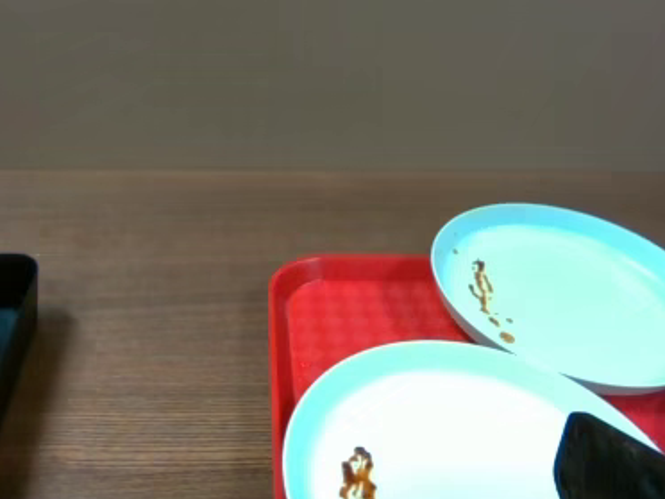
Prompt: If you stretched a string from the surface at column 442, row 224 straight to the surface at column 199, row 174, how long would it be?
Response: about 24.8cm

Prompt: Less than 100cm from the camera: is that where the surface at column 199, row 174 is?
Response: yes

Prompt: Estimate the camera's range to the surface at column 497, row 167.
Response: about 65.5cm

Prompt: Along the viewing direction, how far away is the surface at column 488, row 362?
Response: about 34.7cm

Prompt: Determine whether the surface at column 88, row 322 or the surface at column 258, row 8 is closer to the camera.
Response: the surface at column 88, row 322

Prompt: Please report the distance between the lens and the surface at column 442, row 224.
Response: about 53.7cm

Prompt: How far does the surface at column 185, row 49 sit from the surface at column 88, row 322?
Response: about 29.2cm

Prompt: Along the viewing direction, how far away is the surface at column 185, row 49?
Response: about 53.9cm

